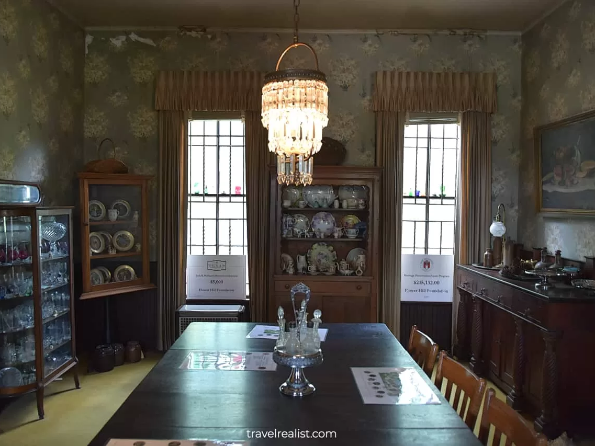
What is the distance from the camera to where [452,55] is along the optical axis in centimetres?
492

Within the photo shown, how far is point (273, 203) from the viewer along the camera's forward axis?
4.68 metres

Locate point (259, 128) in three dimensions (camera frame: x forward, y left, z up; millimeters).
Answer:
(4867, 387, 955)

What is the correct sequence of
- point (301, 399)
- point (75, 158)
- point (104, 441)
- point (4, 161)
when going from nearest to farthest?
point (104, 441)
point (301, 399)
point (4, 161)
point (75, 158)

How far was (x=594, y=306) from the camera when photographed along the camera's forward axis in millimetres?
3092

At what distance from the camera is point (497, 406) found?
1724 mm

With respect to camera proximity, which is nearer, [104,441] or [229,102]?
[104,441]

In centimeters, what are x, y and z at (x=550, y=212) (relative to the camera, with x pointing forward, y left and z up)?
(425, -222, 9)

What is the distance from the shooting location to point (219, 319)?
461 centimetres

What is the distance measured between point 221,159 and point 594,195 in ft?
11.2

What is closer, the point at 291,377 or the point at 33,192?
the point at 291,377

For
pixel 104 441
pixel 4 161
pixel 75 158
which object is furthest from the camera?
pixel 75 158

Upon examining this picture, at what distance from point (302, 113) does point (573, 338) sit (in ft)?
7.64

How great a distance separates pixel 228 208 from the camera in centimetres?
511

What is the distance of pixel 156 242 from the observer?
496 cm

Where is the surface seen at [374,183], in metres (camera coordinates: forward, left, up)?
(4.64, -0.75, 0.38)

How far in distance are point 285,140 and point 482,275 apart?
2550 millimetres

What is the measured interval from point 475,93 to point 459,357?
8.62 ft

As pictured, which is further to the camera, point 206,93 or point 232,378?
point 206,93

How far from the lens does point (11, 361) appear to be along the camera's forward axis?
11.2 ft

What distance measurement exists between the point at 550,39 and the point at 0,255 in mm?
4881

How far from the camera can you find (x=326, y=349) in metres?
2.67

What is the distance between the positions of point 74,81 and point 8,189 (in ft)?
5.29
